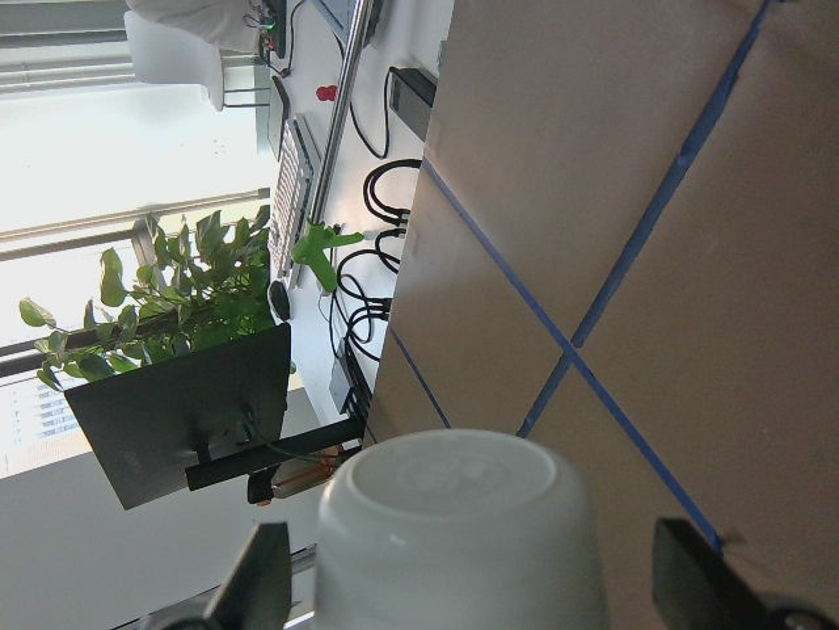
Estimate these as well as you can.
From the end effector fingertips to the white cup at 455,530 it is 4.6 centimeters.
